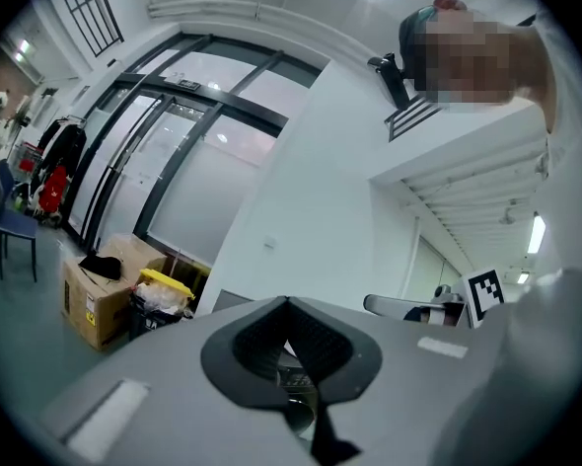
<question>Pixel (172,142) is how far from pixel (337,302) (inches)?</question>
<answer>Close to 101.6 in.</answer>
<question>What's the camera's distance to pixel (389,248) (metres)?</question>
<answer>Roughly 1.685 m from the viewpoint.</answer>
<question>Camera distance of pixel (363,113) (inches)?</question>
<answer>I'd estimate 66.6 in.</answer>
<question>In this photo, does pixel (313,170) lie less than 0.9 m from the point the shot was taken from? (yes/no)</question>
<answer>no</answer>
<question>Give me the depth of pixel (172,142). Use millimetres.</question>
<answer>1282 mm.</answer>
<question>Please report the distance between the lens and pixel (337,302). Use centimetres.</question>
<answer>Depth: 144.9 cm.</answer>
